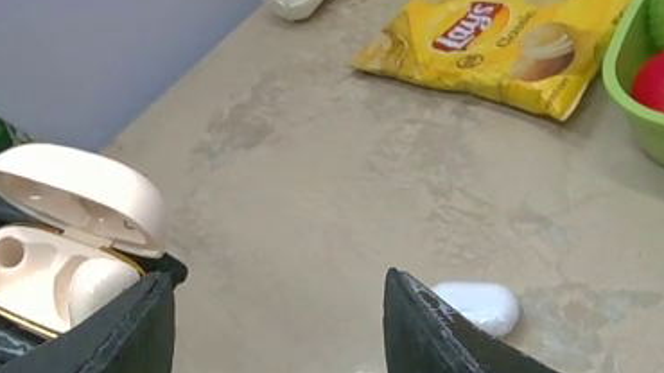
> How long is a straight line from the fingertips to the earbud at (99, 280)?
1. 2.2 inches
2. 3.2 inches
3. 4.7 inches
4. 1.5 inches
4
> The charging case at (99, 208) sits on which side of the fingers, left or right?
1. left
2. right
1
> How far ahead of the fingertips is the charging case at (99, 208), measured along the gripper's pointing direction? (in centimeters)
2.1 centimeters
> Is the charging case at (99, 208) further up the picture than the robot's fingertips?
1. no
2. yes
2
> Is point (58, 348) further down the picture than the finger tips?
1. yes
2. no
1
